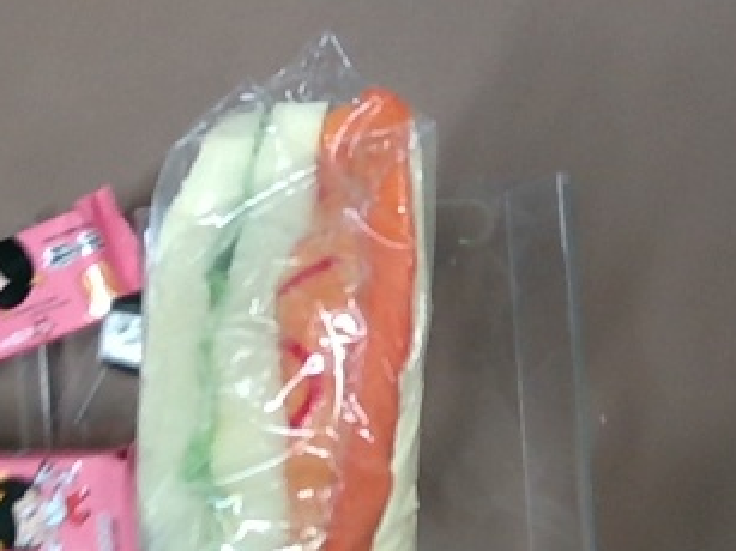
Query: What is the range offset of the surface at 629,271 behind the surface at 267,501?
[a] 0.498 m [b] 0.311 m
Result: b
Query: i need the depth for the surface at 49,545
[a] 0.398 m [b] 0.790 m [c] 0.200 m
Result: a
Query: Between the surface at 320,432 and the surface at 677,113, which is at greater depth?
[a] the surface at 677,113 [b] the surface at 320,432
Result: a
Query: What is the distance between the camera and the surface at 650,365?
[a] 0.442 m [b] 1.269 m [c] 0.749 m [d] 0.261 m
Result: a
